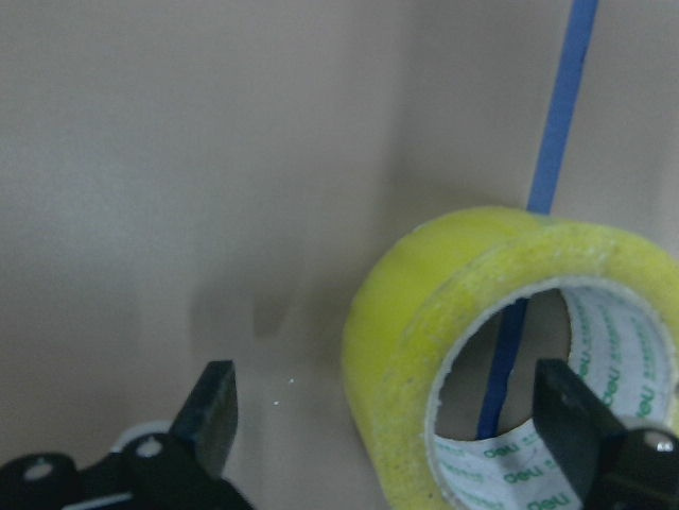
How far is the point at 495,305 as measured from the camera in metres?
0.125

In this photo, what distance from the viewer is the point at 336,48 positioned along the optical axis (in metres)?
0.158

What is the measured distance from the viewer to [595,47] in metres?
0.177

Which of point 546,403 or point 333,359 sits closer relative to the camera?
point 546,403

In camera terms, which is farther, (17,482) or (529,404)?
(529,404)

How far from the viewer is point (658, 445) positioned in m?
0.099

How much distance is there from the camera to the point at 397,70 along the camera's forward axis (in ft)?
0.533

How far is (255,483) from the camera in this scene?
0.171 metres

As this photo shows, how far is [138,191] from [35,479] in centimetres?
8.7

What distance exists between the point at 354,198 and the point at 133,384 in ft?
0.309

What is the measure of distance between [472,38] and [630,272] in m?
0.092

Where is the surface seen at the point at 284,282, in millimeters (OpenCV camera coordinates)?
(-20, 9, 164)

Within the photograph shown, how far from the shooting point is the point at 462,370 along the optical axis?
18.1cm

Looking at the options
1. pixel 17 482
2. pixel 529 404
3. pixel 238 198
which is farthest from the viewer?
pixel 529 404

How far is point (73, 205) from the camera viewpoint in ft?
0.486

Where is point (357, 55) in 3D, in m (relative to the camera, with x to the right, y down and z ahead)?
(0.004, -0.064, 0.159)

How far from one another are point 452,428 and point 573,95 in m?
0.130

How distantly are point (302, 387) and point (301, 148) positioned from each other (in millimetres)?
81

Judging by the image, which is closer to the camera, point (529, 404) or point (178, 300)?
point (178, 300)

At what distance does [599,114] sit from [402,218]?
8.5 centimetres

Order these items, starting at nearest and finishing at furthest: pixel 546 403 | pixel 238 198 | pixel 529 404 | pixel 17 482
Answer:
pixel 17 482 < pixel 546 403 < pixel 238 198 < pixel 529 404

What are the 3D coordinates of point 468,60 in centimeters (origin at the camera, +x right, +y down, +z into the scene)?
(4.2, -6.6, 16.7)

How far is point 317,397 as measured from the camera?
17.1 cm
